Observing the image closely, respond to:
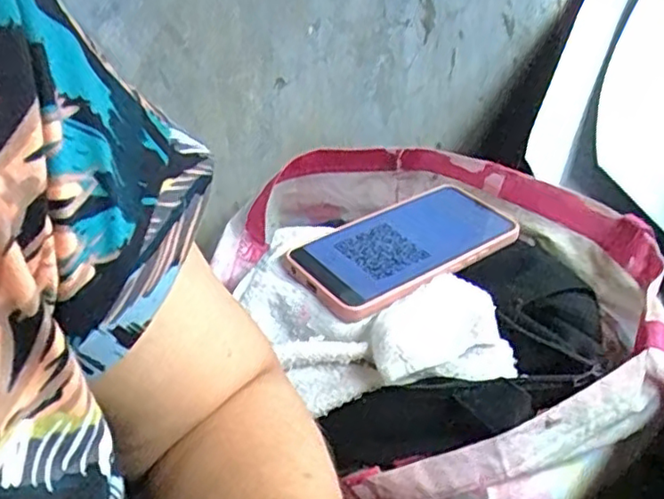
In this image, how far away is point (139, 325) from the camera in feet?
0.774

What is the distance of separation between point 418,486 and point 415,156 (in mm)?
306

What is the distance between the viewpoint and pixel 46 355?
0.196m

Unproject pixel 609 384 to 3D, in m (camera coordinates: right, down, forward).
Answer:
(0.151, 0.074, 0.354)

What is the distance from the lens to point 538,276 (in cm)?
43.3

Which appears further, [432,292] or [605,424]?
[432,292]

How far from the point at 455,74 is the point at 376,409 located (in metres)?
0.693

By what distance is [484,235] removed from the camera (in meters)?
0.466

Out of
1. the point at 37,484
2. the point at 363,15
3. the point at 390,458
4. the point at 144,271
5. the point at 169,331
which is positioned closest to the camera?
the point at 37,484

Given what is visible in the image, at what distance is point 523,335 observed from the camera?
392mm

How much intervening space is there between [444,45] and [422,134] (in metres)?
0.137

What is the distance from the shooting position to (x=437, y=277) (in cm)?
43.8

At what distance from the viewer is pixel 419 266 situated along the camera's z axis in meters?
0.444

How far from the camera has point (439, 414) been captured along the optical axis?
36.2cm

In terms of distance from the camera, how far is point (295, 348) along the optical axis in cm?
38.8

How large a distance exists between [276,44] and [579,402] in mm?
454

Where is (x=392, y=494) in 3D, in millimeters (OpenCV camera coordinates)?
(33, 135, 357)

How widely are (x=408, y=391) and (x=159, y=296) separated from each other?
0.185 m

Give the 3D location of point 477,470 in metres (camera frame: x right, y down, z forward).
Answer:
(0.077, 0.118, 0.345)

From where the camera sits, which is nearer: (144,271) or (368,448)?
(144,271)

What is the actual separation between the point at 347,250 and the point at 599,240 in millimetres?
205

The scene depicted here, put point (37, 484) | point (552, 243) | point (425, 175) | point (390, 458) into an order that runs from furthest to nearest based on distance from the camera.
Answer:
point (425, 175) > point (552, 243) > point (390, 458) > point (37, 484)
